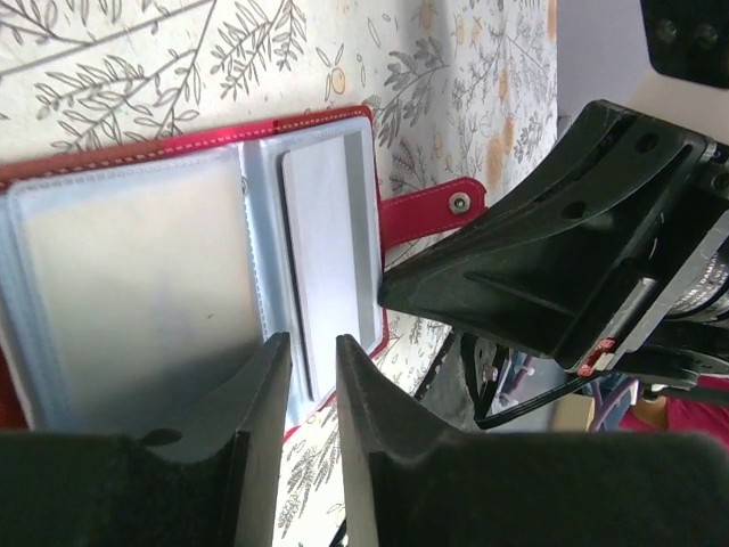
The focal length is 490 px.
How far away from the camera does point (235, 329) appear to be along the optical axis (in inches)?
5.14

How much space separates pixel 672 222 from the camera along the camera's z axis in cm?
19.2

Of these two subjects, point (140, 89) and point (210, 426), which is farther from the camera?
point (140, 89)

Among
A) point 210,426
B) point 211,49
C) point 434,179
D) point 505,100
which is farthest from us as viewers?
point 505,100

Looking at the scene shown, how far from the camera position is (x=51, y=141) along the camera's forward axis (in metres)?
0.092

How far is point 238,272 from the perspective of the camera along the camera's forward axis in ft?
0.426

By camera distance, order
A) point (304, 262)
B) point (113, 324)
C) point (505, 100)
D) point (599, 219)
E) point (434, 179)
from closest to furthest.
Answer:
point (113, 324)
point (304, 262)
point (599, 219)
point (434, 179)
point (505, 100)

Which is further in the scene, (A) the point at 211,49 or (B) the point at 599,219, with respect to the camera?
(B) the point at 599,219

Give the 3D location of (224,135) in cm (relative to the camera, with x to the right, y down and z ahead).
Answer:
(-3.8, -3.7, 12.9)

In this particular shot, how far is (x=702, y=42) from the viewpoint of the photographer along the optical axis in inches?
7.53

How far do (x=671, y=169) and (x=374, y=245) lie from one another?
10.9 centimetres

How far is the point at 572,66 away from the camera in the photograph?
1.905 ft

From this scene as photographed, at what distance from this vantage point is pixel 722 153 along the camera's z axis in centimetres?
18.8

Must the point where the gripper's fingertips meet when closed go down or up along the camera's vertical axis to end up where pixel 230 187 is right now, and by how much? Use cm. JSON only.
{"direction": "up", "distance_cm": 4.3}

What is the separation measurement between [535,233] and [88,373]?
161 mm

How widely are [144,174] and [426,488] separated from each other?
8.8cm

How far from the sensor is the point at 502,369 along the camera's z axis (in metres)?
0.377

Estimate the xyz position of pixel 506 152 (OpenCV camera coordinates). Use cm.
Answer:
(10.7, -9.2, 38.4)

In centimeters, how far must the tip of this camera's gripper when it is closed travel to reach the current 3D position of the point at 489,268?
8.9

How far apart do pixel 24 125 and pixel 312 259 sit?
0.087 meters

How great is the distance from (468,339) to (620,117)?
0.164m

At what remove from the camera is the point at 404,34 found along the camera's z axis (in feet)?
0.727

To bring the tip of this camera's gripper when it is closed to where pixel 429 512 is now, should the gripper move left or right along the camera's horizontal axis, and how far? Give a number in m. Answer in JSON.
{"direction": "right", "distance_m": 0.022}

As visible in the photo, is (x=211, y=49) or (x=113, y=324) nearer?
(x=113, y=324)

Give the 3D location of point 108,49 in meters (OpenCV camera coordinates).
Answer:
(-0.055, -0.048, 0.101)

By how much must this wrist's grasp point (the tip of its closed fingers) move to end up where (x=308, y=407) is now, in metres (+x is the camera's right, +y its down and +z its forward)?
(-0.004, 0.025, 0.017)
